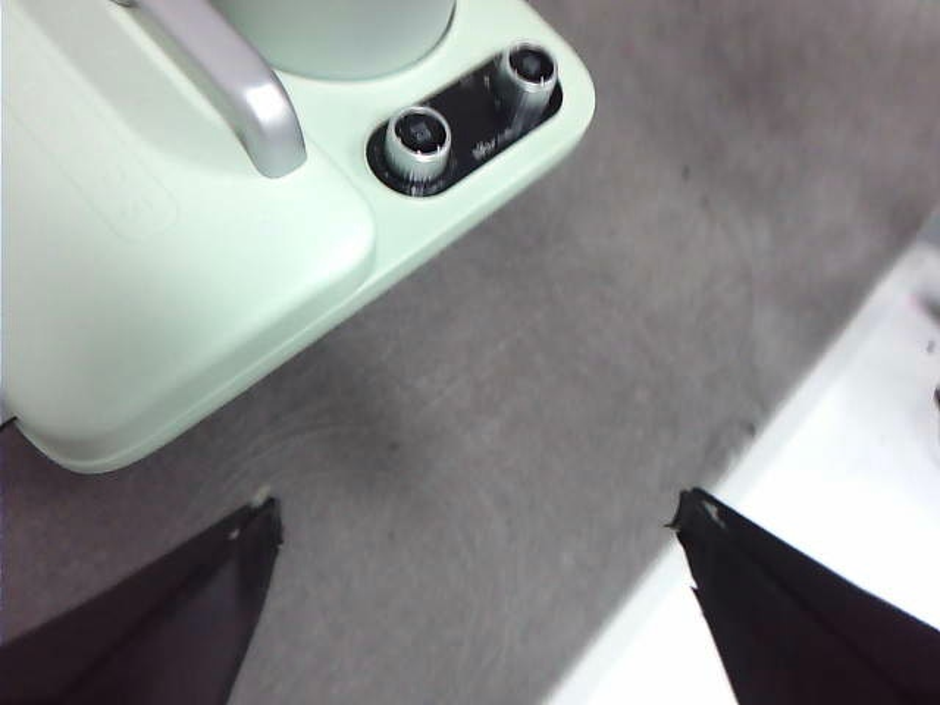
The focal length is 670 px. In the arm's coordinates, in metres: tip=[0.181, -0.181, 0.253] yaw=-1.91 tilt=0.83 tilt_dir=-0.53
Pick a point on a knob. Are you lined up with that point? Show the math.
Knob: at (419, 131)
Spot straight below the gripper: (391, 617)
Offset right in the picture ≈ -0.005 m (measured in the arm's xy plane; from this camera angle, the point appears right of the landing spot)
Offset up in the picture ≈ 0.225 m
Picture right, in the arm's axes = (cos(yaw), sin(yaw)) = (cos(-1.91), sin(-1.91)) = (-0.333, -0.943)
Picture up, in the arm's axes = (-sin(yaw), cos(yaw)) = (0.943, -0.333)
Move = offset right · picture right + offset up · picture up = -0.005 · (-0.333, -0.943) + 0.225 · (0.943, -0.333) = (0.214, -0.070) m
New position = tip + move = (0.181, -0.181) + (0.214, -0.070) = (0.395, -0.251) m
Distance to move = √(0.214² + (-0.070)²) = 0.225 m
Lined up (within 0.02 m)? 0.225 ≥ 0.02, so no
